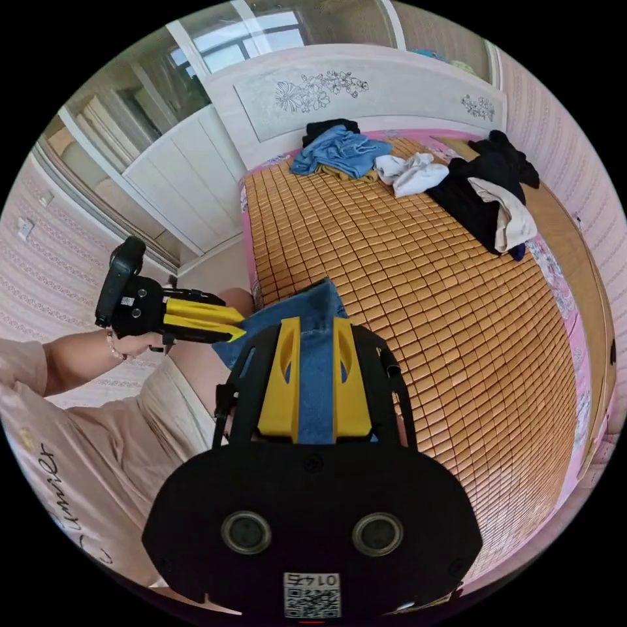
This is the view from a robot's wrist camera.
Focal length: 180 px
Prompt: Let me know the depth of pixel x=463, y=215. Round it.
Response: 33cm

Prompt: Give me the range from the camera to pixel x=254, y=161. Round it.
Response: 57cm

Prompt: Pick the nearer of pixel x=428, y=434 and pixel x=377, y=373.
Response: pixel x=377, y=373

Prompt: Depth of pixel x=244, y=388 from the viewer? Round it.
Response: 7cm

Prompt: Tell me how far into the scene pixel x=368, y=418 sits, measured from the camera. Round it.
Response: 6cm

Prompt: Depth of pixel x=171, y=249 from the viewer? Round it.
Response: 110cm

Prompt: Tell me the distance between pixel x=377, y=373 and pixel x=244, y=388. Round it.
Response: 6cm

